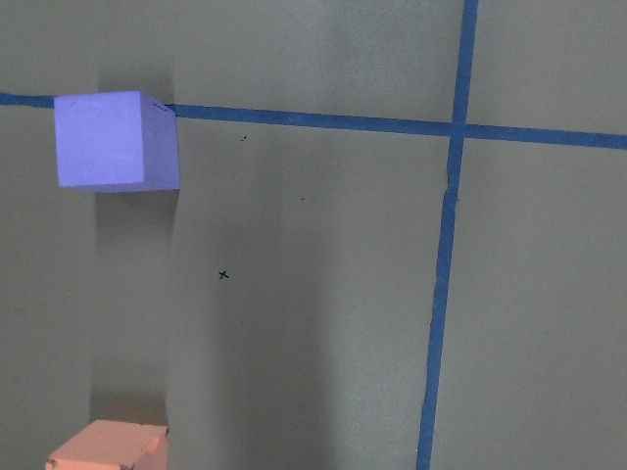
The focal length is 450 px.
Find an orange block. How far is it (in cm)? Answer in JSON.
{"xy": [108, 445], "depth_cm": 32.5}
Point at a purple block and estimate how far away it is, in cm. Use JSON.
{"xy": [116, 137], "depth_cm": 29.5}
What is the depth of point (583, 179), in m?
0.328
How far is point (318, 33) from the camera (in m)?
0.341
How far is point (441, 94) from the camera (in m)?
0.335
